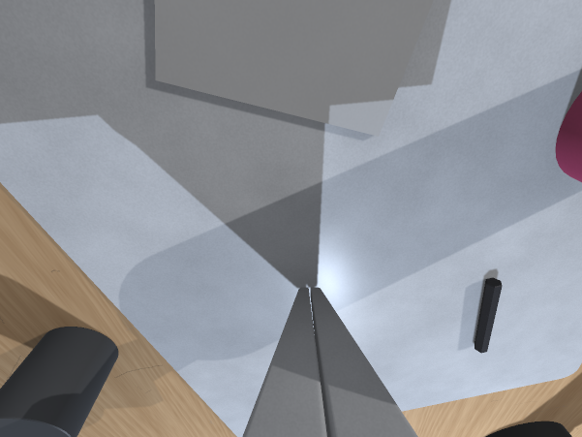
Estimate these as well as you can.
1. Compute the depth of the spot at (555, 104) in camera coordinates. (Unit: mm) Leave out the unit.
92
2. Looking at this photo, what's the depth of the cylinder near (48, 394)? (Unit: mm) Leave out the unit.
106
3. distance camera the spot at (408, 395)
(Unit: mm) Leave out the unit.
189
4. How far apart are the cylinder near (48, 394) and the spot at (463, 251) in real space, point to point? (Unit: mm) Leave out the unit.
191
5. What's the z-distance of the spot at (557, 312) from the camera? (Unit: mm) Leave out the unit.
152
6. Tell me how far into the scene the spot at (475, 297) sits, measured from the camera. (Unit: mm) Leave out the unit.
140
